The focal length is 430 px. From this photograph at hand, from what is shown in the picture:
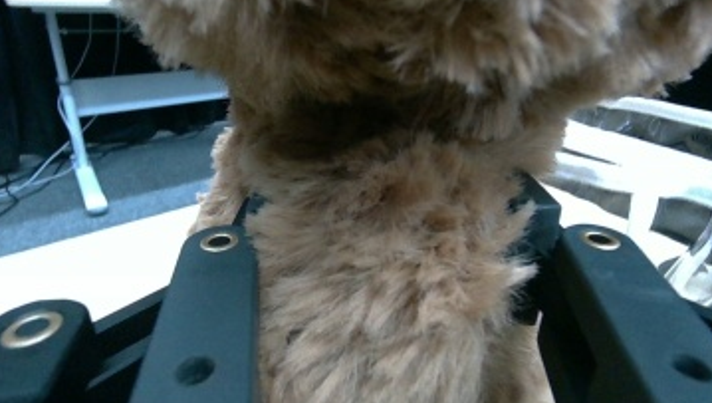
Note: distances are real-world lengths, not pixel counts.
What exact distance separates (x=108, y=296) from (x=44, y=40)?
5.714 ft

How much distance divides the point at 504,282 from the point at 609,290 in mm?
15

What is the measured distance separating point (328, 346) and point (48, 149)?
7.281 feet

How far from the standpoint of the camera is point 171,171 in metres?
1.910

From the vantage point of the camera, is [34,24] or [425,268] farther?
[34,24]

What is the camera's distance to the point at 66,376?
2.18 inches

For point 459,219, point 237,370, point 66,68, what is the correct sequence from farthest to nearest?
point 66,68, point 459,219, point 237,370

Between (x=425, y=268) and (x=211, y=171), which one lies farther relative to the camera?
(x=211, y=171)

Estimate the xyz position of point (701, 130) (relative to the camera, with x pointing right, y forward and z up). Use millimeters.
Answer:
(258, 314, 53)

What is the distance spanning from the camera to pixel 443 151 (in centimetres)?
7.4

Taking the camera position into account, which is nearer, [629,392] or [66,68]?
[629,392]

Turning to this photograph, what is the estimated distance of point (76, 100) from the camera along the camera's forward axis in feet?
5.592

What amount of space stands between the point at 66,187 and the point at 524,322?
6.588ft

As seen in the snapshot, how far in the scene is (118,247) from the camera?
439 mm

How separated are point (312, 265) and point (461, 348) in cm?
2.8

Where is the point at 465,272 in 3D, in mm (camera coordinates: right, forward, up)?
(18, 72, -12)

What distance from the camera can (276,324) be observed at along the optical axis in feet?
0.233

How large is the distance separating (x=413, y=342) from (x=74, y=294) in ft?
1.326

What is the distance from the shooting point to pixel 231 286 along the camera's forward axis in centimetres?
6.5

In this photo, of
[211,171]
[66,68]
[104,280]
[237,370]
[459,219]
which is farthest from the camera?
[211,171]

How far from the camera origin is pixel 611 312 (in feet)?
0.197

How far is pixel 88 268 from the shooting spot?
16.01 inches

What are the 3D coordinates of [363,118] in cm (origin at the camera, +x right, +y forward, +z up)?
(0.1, 7.5, 1.5)
